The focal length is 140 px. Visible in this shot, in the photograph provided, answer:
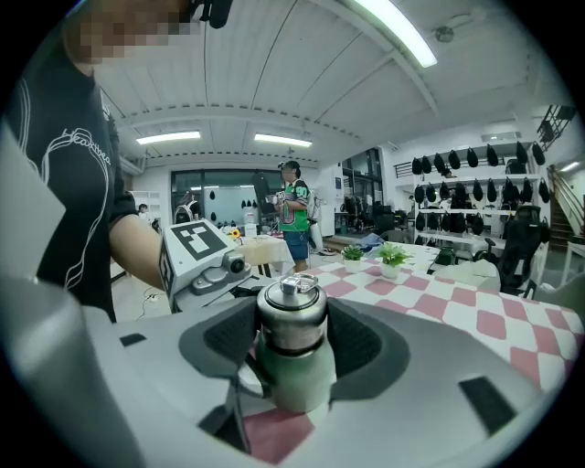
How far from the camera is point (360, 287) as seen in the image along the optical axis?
323 millimetres

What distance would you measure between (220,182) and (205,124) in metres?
1.904

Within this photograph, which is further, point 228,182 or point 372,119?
point 228,182

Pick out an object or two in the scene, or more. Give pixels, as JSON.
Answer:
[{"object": "steel lid", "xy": [290, 316]}]

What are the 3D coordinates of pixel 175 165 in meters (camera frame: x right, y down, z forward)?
(-3.239, -1.840, 2.953)

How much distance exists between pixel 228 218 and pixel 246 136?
7.587ft

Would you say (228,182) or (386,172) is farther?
(386,172)

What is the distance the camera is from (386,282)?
1.056 feet

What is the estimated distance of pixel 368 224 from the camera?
17.519 ft

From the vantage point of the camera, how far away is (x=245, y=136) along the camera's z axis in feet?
8.696

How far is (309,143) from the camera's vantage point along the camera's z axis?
100.02 inches

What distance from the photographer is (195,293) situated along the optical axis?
113 mm

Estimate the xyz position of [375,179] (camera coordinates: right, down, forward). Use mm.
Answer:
(3463, -2160, 5001)

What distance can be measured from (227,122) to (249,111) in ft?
1.823

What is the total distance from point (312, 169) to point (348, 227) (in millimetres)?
2637

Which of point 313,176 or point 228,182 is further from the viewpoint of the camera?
point 313,176

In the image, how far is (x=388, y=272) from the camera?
1.107 feet

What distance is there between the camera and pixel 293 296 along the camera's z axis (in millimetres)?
86
